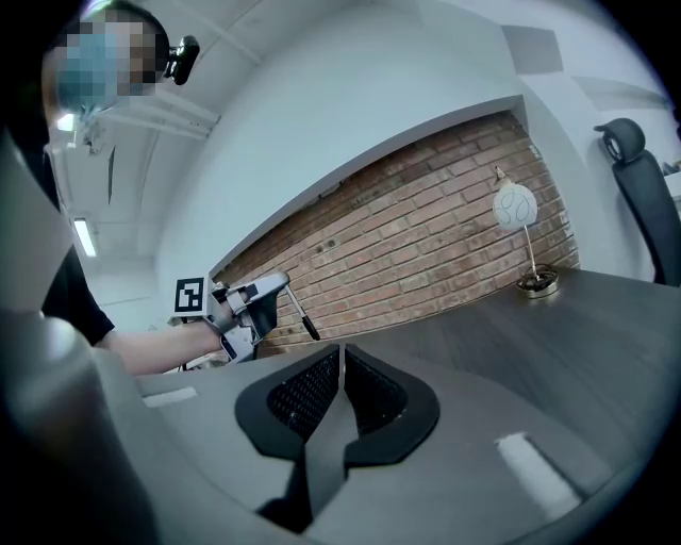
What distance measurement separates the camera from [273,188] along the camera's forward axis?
27.20 inches

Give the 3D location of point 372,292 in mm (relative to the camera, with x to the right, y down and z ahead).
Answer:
(135, 104, 683)

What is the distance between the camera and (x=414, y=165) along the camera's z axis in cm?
55.8

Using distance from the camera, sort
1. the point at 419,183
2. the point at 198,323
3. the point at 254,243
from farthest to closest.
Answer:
the point at 254,243 > the point at 419,183 > the point at 198,323

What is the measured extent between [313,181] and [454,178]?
1.853 feet

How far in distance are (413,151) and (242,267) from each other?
1.224m

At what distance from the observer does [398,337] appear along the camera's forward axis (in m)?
0.541

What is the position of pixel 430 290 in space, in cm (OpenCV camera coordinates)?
(35.0, 8.6, 58.4)

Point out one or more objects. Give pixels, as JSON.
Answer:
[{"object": "marker", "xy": [301, 314]}]

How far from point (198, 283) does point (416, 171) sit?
2.475 ft

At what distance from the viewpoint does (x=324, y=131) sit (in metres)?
0.561

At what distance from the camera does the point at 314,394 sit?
0.078m

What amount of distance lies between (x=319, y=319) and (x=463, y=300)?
26.18 inches

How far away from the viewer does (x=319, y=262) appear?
0.779m

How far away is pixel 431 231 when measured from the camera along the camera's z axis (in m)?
0.565

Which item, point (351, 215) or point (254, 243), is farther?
point (254, 243)

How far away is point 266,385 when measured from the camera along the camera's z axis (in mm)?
58

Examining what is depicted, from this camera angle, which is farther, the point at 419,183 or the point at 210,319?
the point at 419,183
